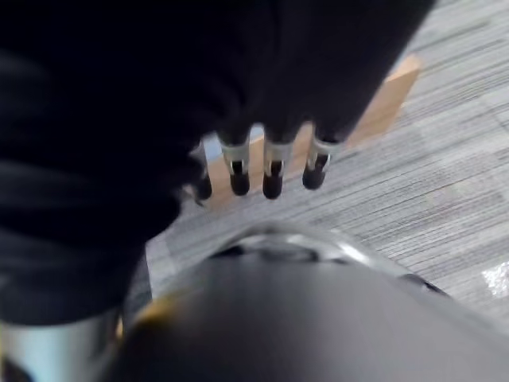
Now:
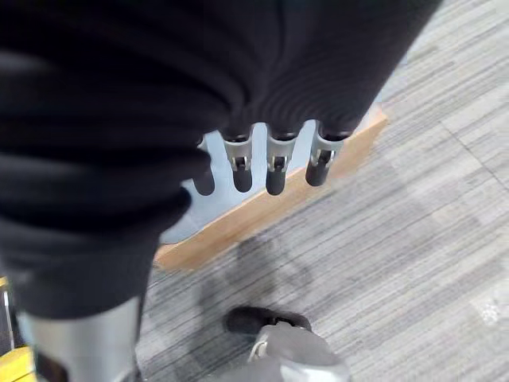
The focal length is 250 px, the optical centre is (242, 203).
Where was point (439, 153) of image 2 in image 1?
[472, 127]
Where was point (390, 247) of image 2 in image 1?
[404, 210]
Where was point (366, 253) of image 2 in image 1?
[378, 214]
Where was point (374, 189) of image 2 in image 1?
[399, 154]
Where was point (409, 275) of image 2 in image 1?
[419, 240]
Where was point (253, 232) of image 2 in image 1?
hidden
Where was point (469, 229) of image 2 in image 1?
[491, 203]
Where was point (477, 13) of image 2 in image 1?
out of view
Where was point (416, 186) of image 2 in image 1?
[442, 156]
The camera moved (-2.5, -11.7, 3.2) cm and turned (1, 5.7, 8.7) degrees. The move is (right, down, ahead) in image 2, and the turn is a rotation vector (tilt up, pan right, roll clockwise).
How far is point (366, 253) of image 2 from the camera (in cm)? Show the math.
Match in image 1: (378, 214)
Lens distortion: small
With the camera's turn undone = (378, 214) rotated by (-1, -5.7, -8.7) degrees = (348, 200)
Disparity in y = 200 - 253 = -53 px
Pixels from centre = 200 - 203 = -3 px
Depth = (focal length * move down - pixels from centre * move ahead) / disparity = (250 * (-11.7) - (-3) * 3.2) / (-53) = (-2925 - (-9.6)) / (-53) = -2915.4 / (-53) = 55.0 cm
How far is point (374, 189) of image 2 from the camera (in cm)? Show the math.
Match in image 1: (399, 154)
Lens distortion: small
With the camera's turn undone = (399, 154) rotated by (-1, -5.7, -8.7) degrees = (358, 141)
Disparity in y = 141 - 189 = -48 px
Pixels from centre = 141 - 203 = -62 px
Depth = (focal length * move down - pixels from centre * move ahead) / disparity = (250 * (-11.7) - (-62) * 3.2) / (-48) = (-2925 - (-198.4)) / (-48) = -2726.6 / (-48) = 56.8 cm
